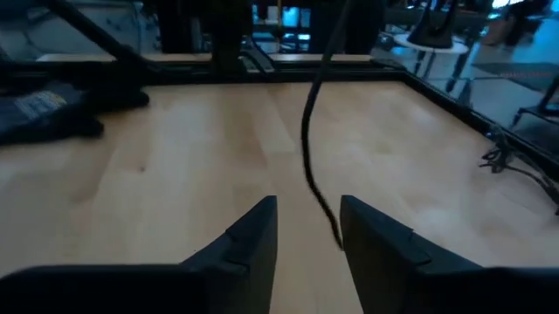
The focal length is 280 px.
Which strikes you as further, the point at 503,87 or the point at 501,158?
the point at 503,87

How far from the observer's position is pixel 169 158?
323mm

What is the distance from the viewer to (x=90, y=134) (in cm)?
34.5

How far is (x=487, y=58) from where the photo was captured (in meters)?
3.57

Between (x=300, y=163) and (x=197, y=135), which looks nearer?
(x=300, y=163)

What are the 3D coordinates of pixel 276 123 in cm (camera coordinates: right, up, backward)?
(-0.9, 5.0, -40.8)

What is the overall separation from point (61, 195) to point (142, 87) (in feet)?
0.84

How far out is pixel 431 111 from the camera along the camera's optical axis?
19.07 inches

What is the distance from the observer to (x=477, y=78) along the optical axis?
3.13 meters

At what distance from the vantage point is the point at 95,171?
29.5cm

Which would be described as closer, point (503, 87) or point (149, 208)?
point (149, 208)

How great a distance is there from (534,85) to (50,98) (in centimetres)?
415.8

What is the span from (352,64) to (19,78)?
0.59 metres

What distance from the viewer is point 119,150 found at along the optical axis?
1.076 ft

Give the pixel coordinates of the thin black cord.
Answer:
(308, 166)

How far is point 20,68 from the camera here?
463mm

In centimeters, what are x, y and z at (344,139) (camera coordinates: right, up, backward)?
(8.4, 2.4, -38.5)

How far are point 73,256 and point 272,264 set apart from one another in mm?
203
